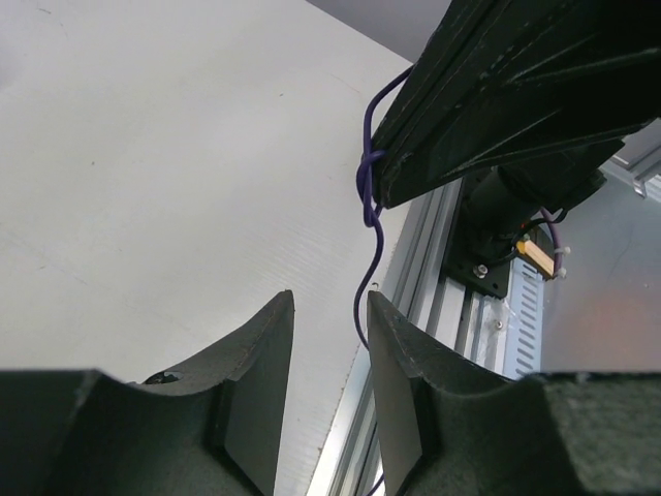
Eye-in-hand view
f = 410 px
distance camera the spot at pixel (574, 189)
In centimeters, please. 33.8 centimeters from the camera.
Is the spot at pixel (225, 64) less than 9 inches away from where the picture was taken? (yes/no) No.
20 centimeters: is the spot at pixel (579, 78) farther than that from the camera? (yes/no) No.
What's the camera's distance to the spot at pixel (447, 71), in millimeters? It's 90 millimeters away.
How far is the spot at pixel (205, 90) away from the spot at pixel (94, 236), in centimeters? Around 20.0 centimeters.
